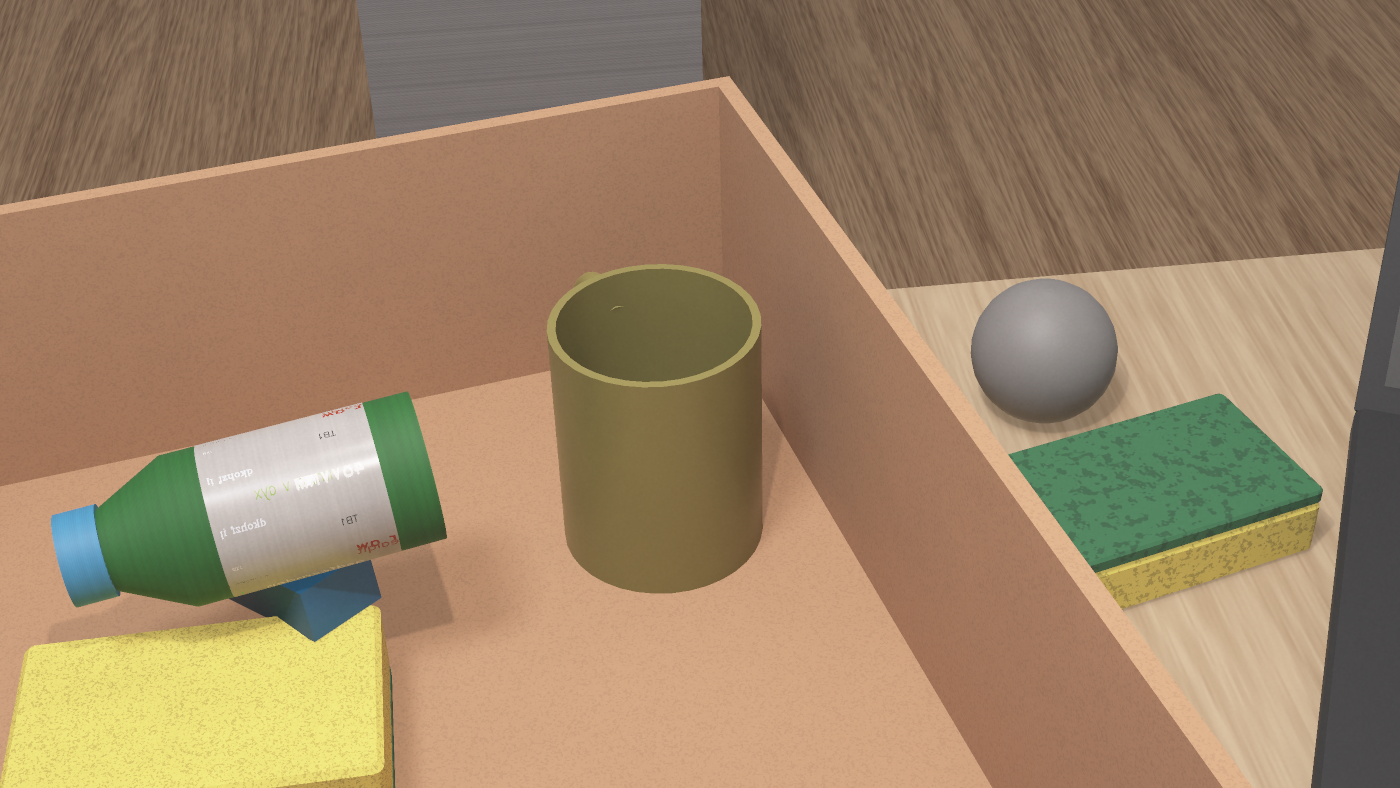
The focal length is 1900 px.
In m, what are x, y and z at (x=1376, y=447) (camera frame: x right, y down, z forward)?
(0.256, 0.020, 0.717)

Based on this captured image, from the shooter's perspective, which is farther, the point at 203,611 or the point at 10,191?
the point at 10,191

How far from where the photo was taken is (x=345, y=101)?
7.681ft

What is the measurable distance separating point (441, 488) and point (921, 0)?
192.6 centimetres

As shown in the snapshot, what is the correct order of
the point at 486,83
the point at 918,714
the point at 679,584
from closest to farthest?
1. the point at 918,714
2. the point at 679,584
3. the point at 486,83

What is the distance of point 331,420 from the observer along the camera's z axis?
0.597m

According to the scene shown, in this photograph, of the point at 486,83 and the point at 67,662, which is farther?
the point at 486,83

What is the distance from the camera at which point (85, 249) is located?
688 mm

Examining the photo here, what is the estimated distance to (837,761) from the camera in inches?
24.05

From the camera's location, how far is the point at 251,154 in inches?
88.26

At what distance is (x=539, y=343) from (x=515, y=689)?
0.594 feet

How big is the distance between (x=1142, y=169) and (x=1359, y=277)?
53.76 inches

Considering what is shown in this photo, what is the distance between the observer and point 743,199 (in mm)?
732

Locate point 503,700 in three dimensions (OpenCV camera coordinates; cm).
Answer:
(-6.6, 10.3, 63.6)

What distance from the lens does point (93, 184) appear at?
2195 mm

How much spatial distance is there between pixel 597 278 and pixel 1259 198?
1.587m

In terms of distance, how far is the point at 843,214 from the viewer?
6.894ft
